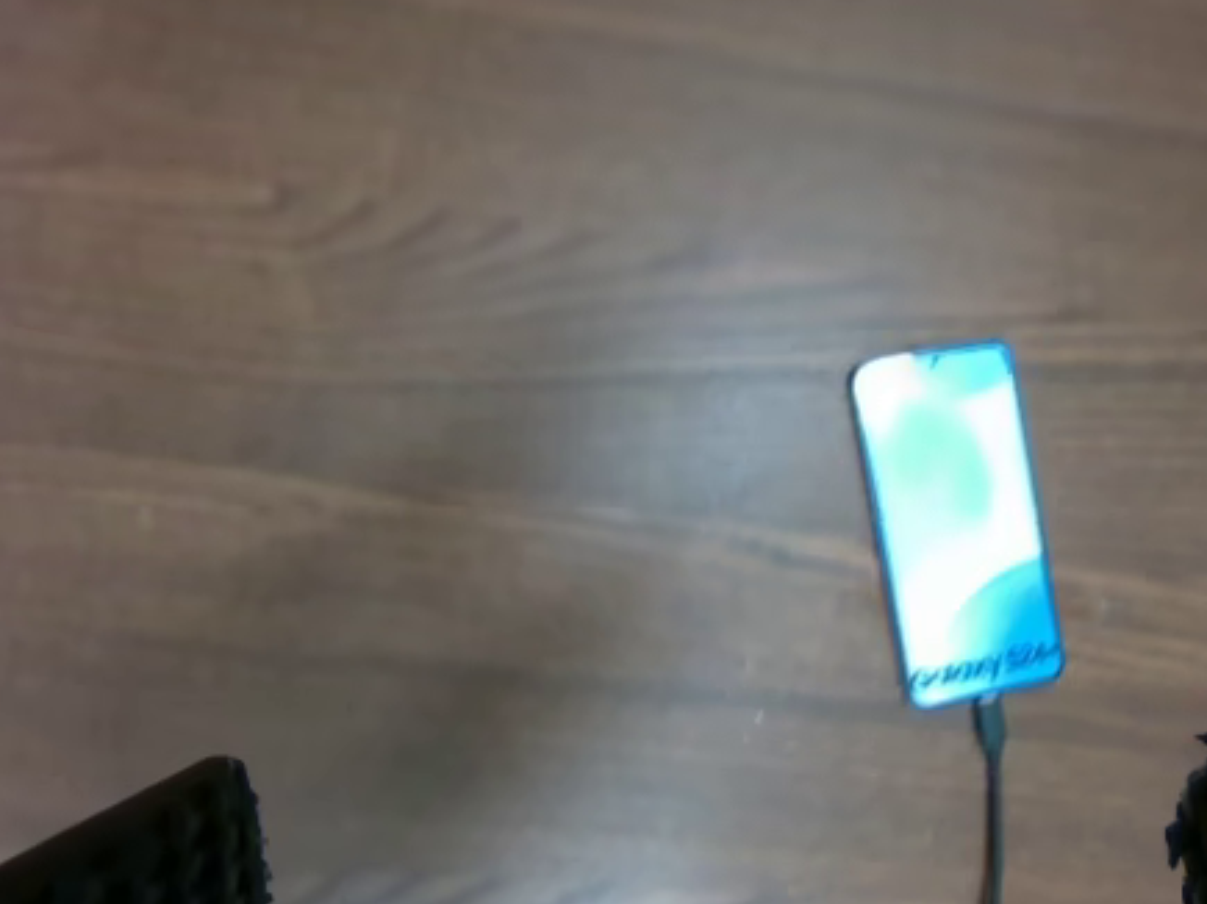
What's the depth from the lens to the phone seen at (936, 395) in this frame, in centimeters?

Roughly 40.4 centimeters from the viewpoint.

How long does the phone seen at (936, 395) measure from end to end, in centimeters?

Around 15.8 centimeters long.

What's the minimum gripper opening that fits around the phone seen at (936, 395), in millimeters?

Roughly 76 millimeters.

